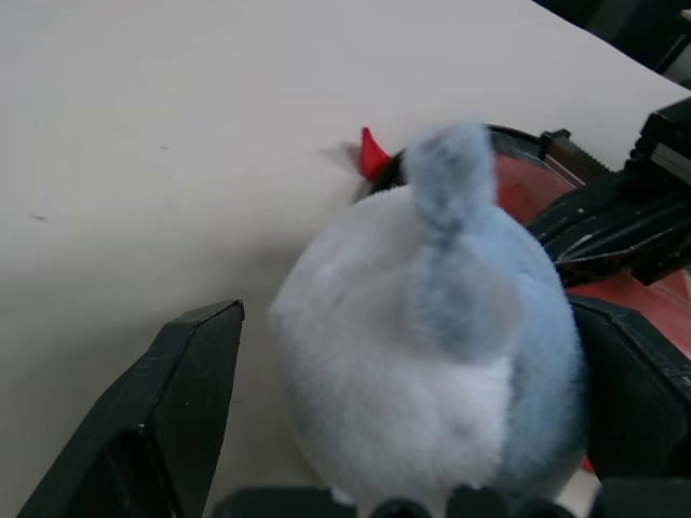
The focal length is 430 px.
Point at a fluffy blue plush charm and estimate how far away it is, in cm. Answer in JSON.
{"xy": [433, 367], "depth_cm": 7.0}
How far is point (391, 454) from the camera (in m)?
0.068
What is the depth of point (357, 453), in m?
0.071
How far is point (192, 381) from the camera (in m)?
0.073
